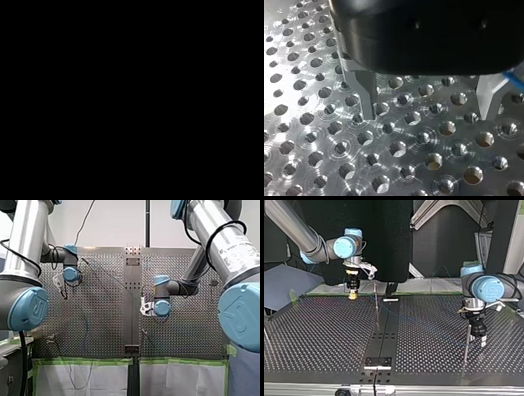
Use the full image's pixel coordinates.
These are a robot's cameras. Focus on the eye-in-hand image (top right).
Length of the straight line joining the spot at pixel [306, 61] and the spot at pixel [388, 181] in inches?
4.2 in
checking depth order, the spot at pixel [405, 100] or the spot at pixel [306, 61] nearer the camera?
the spot at pixel [405, 100]
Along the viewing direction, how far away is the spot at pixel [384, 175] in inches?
6.0 in
